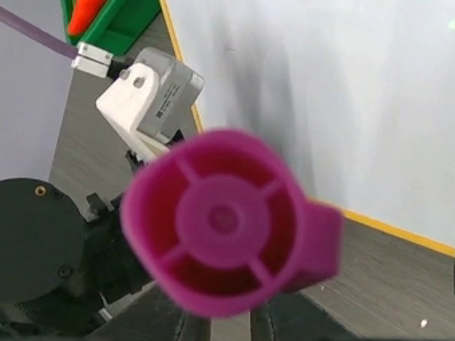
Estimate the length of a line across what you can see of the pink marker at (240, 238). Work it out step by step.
Actual size ≈ 2.2 cm
Edge pixels: (178, 146), (277, 292)
Apparent size = √((277 − 178)² + (292 − 146)²) = 176 px
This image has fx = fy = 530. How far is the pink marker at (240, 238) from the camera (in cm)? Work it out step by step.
Depth = focal length × actual size / apparent size = 530 × 2.2 / 176 = 6.6 cm
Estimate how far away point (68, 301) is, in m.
0.242
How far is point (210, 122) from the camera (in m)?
0.411
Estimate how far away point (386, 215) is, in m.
0.309
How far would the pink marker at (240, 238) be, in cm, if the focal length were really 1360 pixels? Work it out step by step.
Depth = focal length × actual size / apparent size = 1360 × 2.2 / 176 = 17.0 cm
